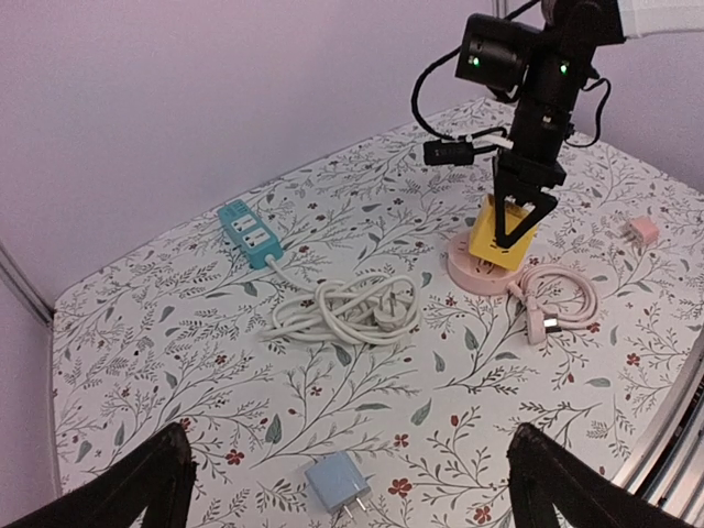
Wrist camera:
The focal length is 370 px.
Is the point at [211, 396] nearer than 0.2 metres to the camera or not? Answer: No.
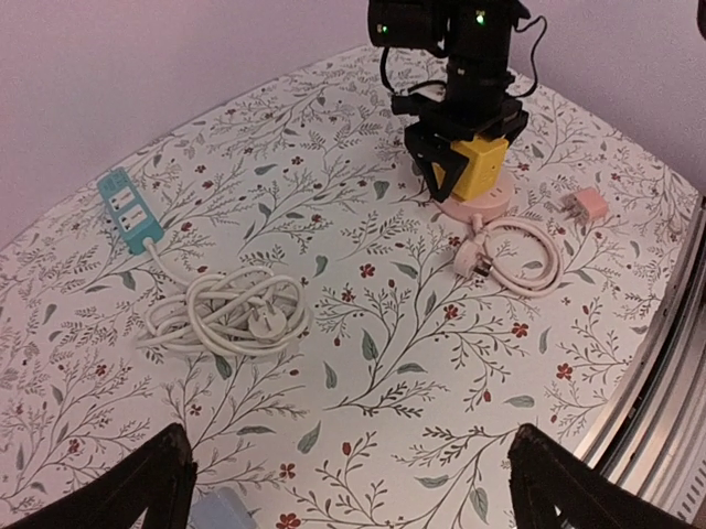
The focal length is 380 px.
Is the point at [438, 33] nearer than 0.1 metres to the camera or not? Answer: No.
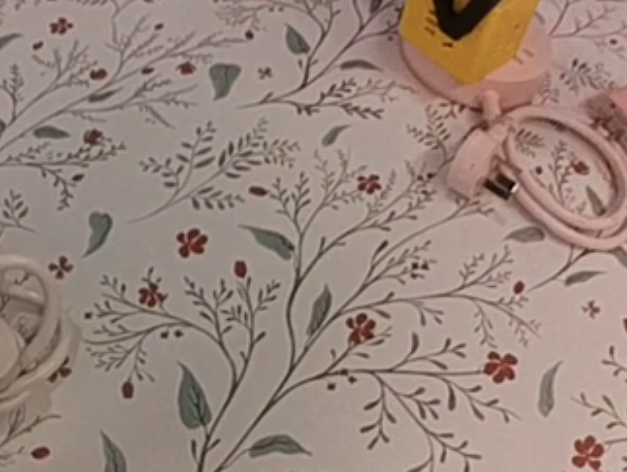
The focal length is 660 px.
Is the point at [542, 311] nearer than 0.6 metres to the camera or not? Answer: Yes.
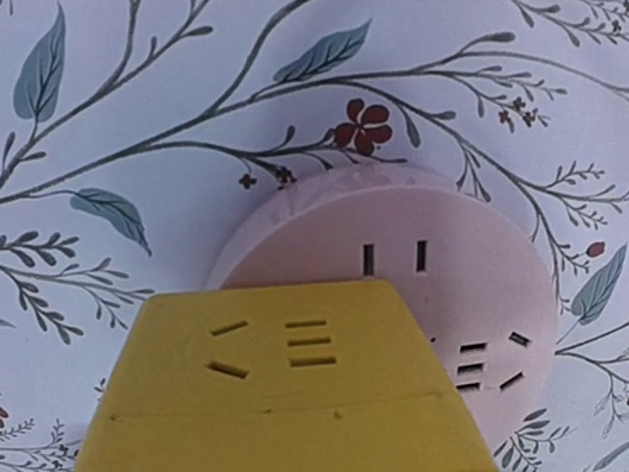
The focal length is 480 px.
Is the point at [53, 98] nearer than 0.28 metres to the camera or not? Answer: Yes.
